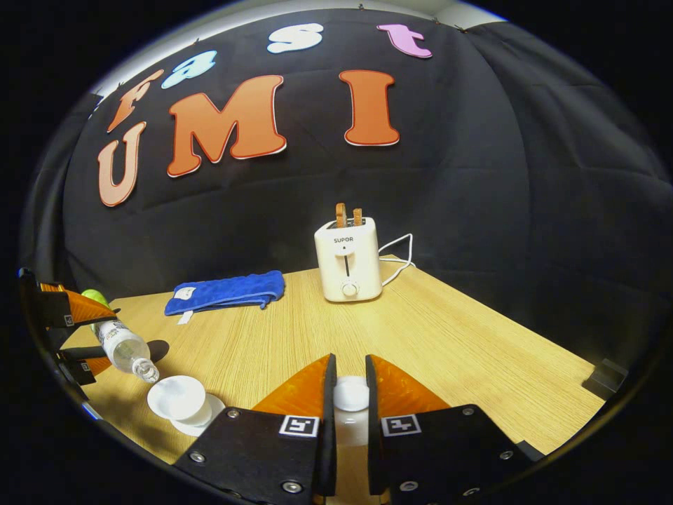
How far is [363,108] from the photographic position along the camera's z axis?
1.770 feet

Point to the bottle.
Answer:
[123,349]

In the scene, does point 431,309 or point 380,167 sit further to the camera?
point 380,167

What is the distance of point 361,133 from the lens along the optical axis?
576mm

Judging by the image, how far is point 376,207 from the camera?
0.678 meters

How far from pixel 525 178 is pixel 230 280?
93.6cm

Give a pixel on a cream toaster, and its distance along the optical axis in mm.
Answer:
[348, 260], 441 mm

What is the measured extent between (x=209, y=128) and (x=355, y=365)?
76.6 centimetres

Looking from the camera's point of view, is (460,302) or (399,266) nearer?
(460,302)

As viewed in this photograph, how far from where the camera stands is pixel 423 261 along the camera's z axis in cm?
74.7

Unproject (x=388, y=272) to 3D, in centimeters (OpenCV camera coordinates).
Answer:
(14.5, 6.3, 61.0)

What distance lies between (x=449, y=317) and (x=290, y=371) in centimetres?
27.5

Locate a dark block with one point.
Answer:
[603, 379]

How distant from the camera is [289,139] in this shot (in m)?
0.564

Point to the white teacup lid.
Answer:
(351, 394)

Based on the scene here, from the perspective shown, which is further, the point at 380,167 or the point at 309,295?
the point at 380,167

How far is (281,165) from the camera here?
591 mm

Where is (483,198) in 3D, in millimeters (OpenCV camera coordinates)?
(433, -185, 550)

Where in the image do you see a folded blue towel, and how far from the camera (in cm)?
(225, 291), 55.6 cm

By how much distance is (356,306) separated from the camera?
0.455m

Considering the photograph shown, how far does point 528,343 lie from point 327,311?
0.379m

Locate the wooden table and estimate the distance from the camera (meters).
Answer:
(458,337), 0.279 meters

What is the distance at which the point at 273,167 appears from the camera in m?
0.590
